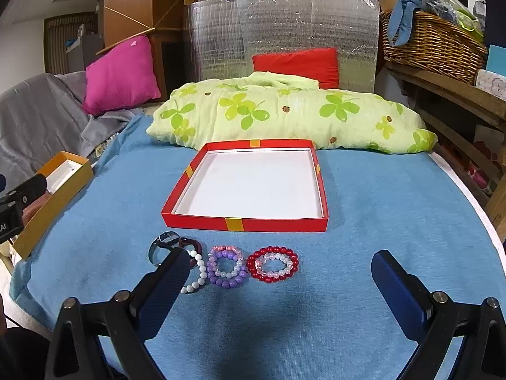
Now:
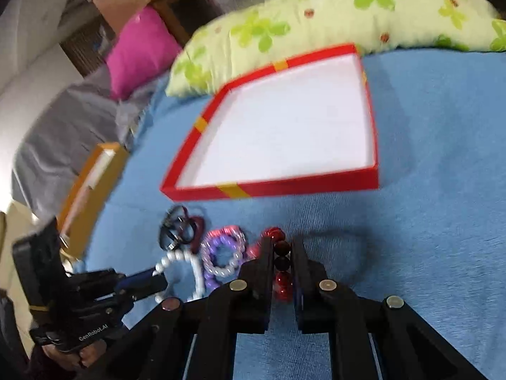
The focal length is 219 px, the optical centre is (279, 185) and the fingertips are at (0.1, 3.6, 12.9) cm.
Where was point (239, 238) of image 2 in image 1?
[239, 253]
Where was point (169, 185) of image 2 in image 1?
[167, 211]
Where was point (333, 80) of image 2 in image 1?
[293, 163]
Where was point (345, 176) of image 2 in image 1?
[307, 221]
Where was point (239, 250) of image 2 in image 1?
[241, 259]
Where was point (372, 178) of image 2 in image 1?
[323, 224]
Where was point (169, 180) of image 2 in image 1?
[168, 207]
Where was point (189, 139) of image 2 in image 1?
[181, 180]
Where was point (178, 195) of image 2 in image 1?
[177, 220]
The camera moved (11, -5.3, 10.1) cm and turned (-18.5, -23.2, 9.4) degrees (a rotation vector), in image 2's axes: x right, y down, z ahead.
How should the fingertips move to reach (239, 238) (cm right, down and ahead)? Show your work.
Same point in image 1: (239, 253)
Lens distortion: small
Corrected for the turn = (239, 253) rotated by (18.5, 23.2, -9.4) degrees = (335, 178)
Disparity in x = 335 − 239 = 96 px
Pixels from centre = 335 − 279 = 56 px
Depth = (focal length × move right − pixels from centre × move ahead) / disparity = (219 × 11 − 56 × 10.1) / 96 = (2409 − 565.6) / 96 = 1843.4 / 96 = 19.2 cm
Right of the camera ≈ -3.6 cm
Down from the camera ≈ 4.8 cm
Offset = (right, down, depth) − fingertips = (-3.6, 4.8, 19.2) − (0.1, 3.6, 12.9) = (-3.7, 1.2, 6.3) cm
Between the fingers? no
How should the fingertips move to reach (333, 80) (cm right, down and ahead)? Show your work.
Same point in image 1: (293, 163)
Lens distortion: too large to triangulate
Depth by eye ≈ 28.6 cm
Right of the camera ≈ 7.9 cm
Down from the camera ≈ -15.3 cm
Offset = (right, down, depth) − fingertips = (7.9, -15.3, 28.6) − (0.1, 3.6, 12.9) = (7.8, -18.9, 15.7) cm
Between the fingers? no
